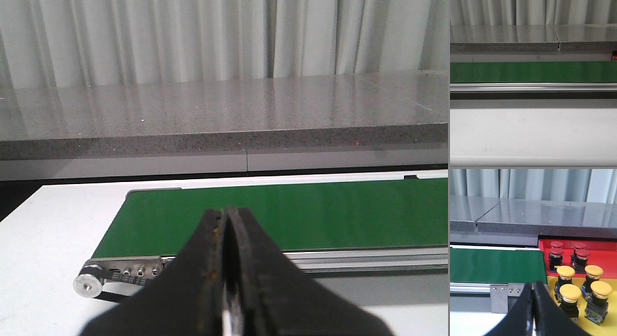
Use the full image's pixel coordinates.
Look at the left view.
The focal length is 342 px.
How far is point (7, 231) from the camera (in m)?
0.542
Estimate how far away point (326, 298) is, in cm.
6.7
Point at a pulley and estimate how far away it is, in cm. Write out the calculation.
Position in the image: (86, 283)
Opposite edges: (73, 281), (101, 290)
Apparent size = sqrt((101 - 73)**2 + (290 - 281)**2) = 29 px
True size ~ 2.7 cm
Distance = focal length * true size / apparent size = 342 * 2.7 / 29 = 31.8 cm
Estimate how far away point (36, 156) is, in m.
0.682
